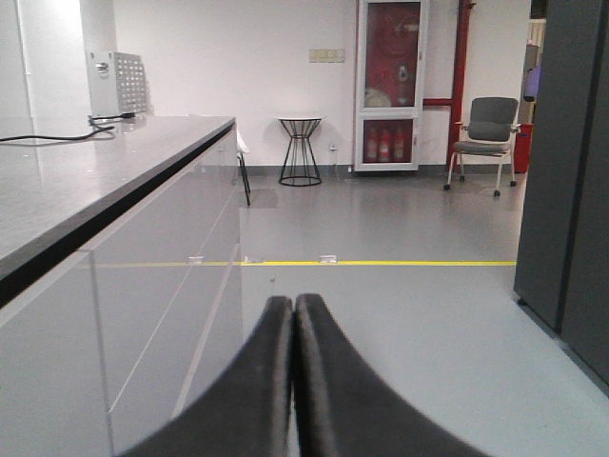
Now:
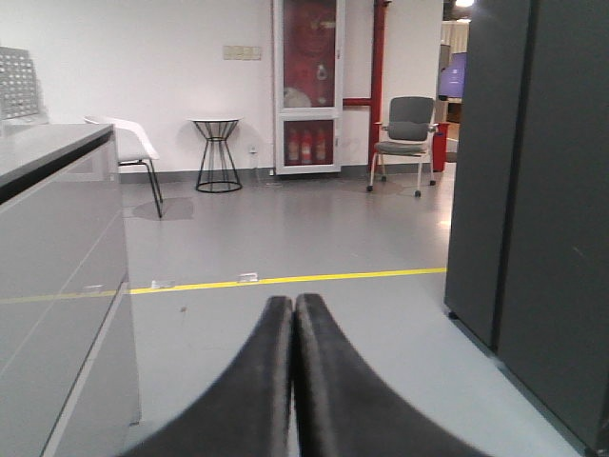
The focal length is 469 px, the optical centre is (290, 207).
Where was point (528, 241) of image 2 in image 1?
[593, 229]
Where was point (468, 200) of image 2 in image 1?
[540, 193]
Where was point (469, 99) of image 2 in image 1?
[544, 99]
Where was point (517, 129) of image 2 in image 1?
[587, 127]
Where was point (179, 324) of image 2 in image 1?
[269, 292]
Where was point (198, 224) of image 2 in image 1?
[282, 212]
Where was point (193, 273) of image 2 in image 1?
[280, 253]
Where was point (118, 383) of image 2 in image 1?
[233, 319]
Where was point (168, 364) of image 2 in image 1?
hidden
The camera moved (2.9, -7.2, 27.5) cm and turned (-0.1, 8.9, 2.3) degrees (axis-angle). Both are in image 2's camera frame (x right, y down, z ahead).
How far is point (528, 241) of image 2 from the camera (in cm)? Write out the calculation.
Match in image 1: (593, 229)
Lens distortion: small
Corrected for the turn = (593, 229) rotated by (0.1, -8.9, -2.3) degrees = (499, 217)
Shift in x = 499 - 528 = -29 px
Pixels from centre = 499 - 290 = 209 px
Depth = (focal length * move right - pixels from centre * move ahead) / shift = (469 * 2.9 - 209 * 27.5) / (-29) = (1360.1 - 5747.5) / (-29) = -4387.4 / (-29) = 151.3 cm
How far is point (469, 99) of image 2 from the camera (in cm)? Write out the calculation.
Match in image 1: (544, 99)
Lens distortion: small
Corrected for the turn = (544, 99) rotated by (0.1, -8.9, -2.3) degrees = (452, 97)
Shift in x = 452 - 469 = -17 px
Pixels from centre = 452 - 290 = 162 px
Depth = (focal length * move right - pixels from centre * move ahead) / shift = (469 * 2.9 - 162 * 27.5) / (-17) = (1360.1 - 4455) / (-17) = -3094.9 / (-17) = 182.1 cm
